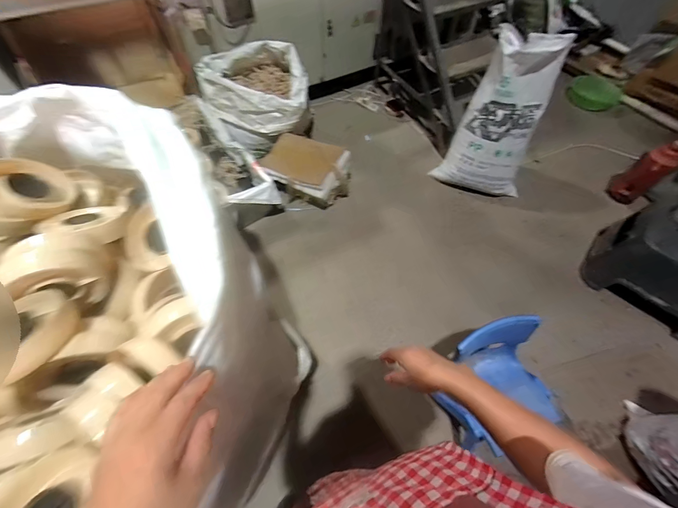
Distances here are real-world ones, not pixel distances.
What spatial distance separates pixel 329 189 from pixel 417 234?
54.2 cm

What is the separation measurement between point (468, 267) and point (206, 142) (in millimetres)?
1535

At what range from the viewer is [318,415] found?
1205 millimetres

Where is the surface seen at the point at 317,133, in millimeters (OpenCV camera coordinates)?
(-147, -820, 2065)

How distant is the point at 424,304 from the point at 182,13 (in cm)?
177.1

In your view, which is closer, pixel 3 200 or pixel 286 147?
pixel 3 200

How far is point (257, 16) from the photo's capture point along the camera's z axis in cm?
154.1

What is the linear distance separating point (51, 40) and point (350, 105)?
1.586m

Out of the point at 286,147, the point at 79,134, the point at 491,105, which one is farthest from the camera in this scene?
the point at 286,147

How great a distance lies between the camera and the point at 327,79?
2010mm

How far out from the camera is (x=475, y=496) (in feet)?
0.766

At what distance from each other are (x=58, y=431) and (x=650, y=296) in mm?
1895

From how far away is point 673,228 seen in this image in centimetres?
117.2

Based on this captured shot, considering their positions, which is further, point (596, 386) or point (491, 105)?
point (491, 105)

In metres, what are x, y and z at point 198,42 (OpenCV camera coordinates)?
(-0.700, -1.056, 1.515)

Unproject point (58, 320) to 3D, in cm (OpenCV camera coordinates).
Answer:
(-44.8, 10.7, 48.6)

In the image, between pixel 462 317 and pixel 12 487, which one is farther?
pixel 462 317

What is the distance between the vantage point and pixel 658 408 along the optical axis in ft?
3.825

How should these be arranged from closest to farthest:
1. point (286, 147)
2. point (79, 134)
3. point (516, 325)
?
point (79, 134) < point (516, 325) < point (286, 147)

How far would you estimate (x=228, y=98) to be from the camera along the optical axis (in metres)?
1.551

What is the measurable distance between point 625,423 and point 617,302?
51.2cm

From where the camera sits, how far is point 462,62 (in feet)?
5.332

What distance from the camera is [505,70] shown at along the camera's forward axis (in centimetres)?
133.5
